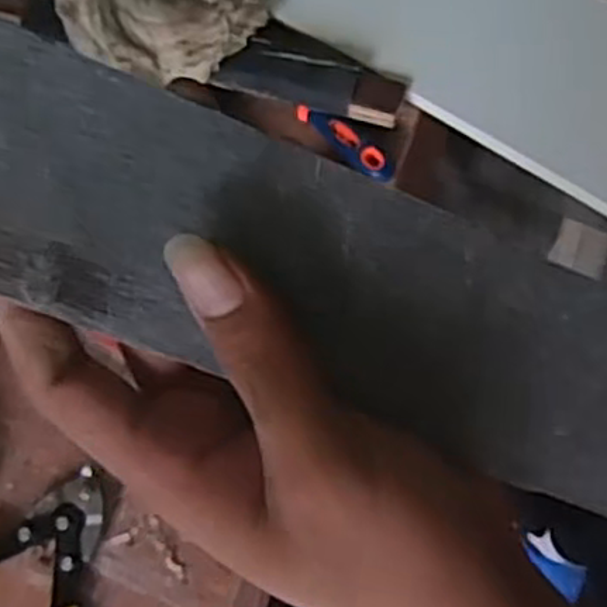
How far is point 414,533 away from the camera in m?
0.239

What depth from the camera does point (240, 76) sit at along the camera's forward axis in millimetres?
781

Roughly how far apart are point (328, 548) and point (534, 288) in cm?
10.0

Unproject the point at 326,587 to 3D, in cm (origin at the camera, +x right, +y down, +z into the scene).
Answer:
(0.6, 7.3, 24.2)

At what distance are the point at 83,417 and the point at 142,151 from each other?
0.072m

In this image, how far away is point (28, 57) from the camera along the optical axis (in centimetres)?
24.5

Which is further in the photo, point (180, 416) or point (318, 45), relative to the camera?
point (318, 45)

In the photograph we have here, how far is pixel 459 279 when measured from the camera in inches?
10.73

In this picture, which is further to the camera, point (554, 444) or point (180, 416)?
point (554, 444)

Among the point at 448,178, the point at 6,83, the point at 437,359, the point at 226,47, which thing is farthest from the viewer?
the point at 448,178

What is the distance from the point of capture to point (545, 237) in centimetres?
147.2

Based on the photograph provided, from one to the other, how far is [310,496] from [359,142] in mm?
571

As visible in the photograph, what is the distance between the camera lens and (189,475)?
0.245 meters

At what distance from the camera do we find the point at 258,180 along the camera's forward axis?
0.256m

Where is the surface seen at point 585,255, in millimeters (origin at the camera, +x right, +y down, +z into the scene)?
(458, -78, 1458)

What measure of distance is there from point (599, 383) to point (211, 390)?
11.9cm

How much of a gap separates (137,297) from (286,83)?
561 mm

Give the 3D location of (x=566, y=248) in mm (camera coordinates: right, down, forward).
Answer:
(427, -89, 1457)

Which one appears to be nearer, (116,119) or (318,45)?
(116,119)

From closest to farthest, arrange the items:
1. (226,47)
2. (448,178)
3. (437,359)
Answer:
(437,359)
(226,47)
(448,178)

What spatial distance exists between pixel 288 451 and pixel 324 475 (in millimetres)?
11

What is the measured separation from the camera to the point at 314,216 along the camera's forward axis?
0.854 feet

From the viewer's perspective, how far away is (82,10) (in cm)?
76.9
